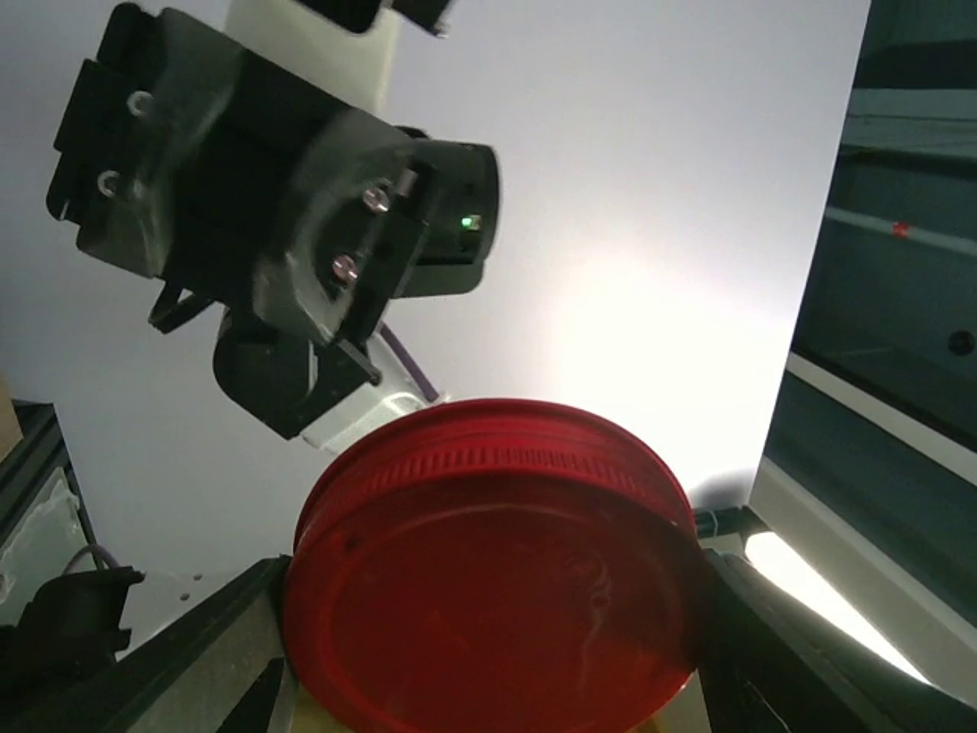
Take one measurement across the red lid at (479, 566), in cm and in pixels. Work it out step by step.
True size ~ 5.3 cm
Edge pixels: (292, 566), (702, 566)
Apparent size = 702 - 292 = 410 px
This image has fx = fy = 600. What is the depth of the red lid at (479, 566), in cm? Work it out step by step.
Depth = focal length * true size / apparent size = 600 * 5.3 / 410 = 7.8 cm
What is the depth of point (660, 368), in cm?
82.1
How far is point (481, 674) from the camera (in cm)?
8.5
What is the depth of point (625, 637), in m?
0.084
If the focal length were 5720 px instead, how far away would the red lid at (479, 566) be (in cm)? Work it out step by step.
Depth = focal length * true size / apparent size = 5720 * 5.3 / 410 = 73.9 cm
